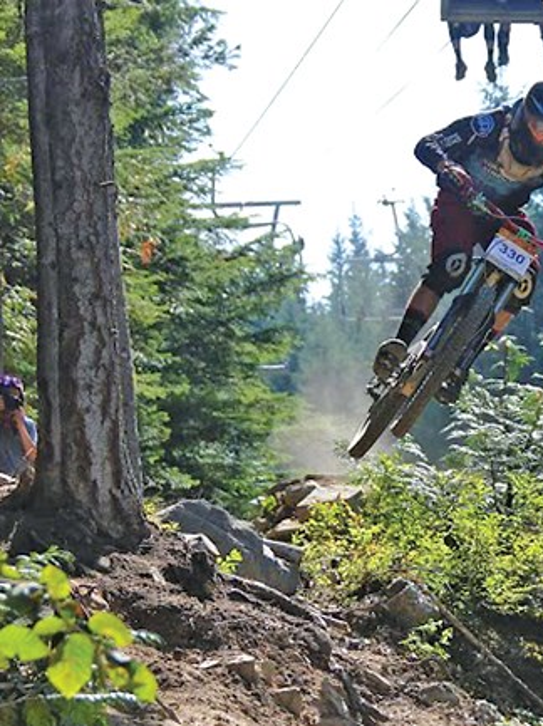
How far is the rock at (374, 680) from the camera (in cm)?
1279.4
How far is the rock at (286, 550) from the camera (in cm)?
1537.6
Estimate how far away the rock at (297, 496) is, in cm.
1946.6
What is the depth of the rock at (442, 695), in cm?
1313.2
